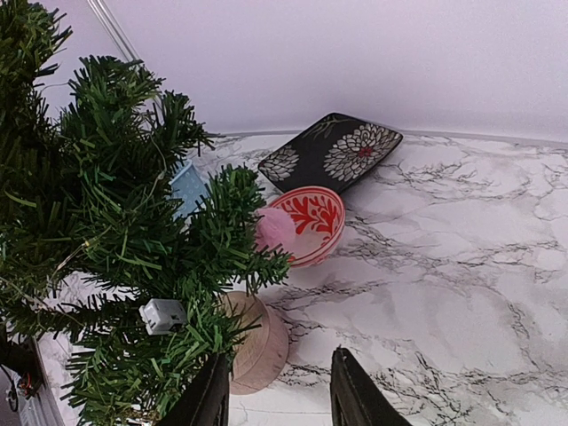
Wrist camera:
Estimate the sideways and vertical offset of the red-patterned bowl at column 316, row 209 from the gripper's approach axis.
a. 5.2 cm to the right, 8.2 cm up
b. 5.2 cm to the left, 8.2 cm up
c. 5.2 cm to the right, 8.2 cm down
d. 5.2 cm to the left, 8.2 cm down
c
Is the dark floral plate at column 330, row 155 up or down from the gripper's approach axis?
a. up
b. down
b
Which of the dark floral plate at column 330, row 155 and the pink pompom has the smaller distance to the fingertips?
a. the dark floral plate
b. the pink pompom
b
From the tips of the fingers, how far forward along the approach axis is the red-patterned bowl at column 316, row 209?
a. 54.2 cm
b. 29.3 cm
b
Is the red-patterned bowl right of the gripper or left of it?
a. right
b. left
a
